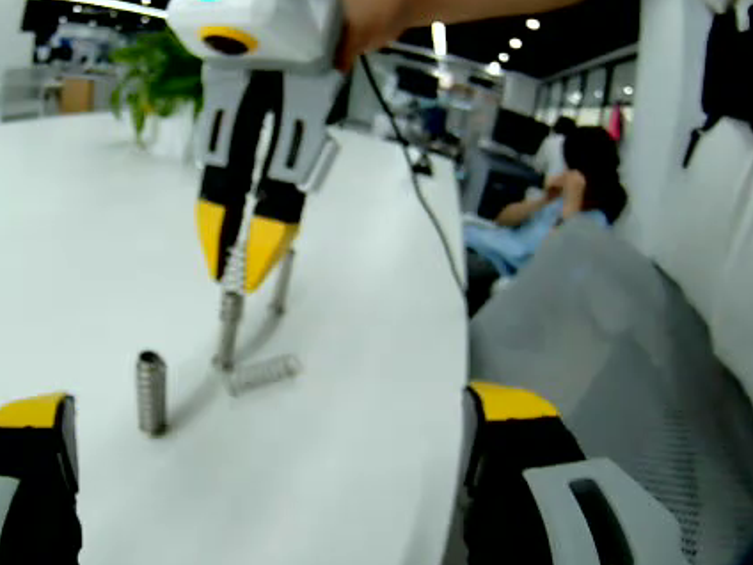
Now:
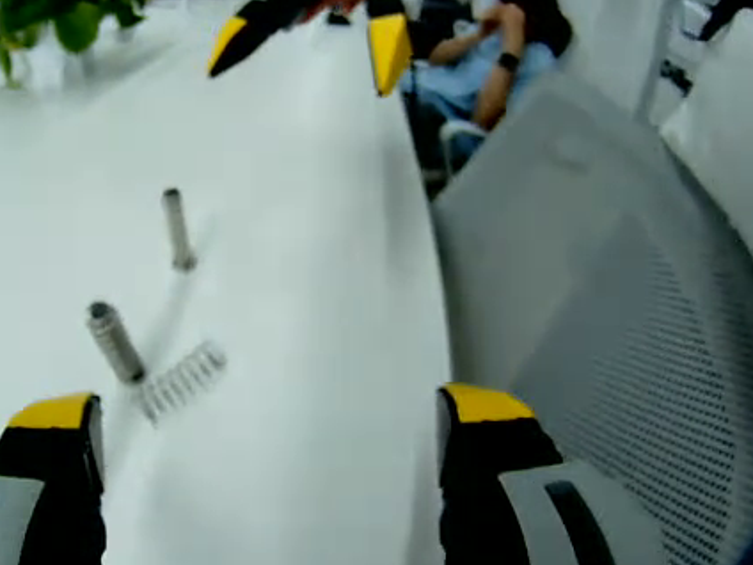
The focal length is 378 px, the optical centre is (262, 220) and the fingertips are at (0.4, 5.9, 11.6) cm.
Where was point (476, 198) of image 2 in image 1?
[504, 314]
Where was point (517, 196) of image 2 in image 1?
[534, 311]
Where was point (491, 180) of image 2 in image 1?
[516, 300]
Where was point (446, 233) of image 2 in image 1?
[476, 344]
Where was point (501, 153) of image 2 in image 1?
[529, 281]
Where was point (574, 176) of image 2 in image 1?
[585, 300]
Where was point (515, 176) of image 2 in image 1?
[535, 297]
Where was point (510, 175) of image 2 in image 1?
[533, 297]
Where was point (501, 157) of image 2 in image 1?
[528, 283]
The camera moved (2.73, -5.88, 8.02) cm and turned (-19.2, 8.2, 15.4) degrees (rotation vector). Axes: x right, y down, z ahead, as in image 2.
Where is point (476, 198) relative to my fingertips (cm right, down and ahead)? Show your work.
Match in image 1: (504, 314)
Lens distortion: too large to triangulate
Estimated depth ≈ 25.7 cm
Right of the camera ≈ 16.5 cm
Down from the camera ≈ -1.7 cm
Offset = (right, down, depth) - fingertips = (16.5, -1.7, 25.7) - (0.4, 5.9, 11.6) = (16.1, -7.6, 14.1) cm
Would closing now pinch that exact spot? no
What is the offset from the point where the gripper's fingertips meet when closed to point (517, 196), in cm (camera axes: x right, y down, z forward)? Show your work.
Match in image 1: (534, 311)
Lens distortion: too large to triangulate
Estimated depth ≈ 21.6 cm
Right of the camera ≈ 17.5 cm
Down from the camera ≈ -1.6 cm
Offset = (right, down, depth) - fingertips = (17.5, -1.6, 21.6) - (0.4, 5.9, 11.6) = (17.1, -7.5, 10.0) cm
Would closing now pinch that exact spot? no
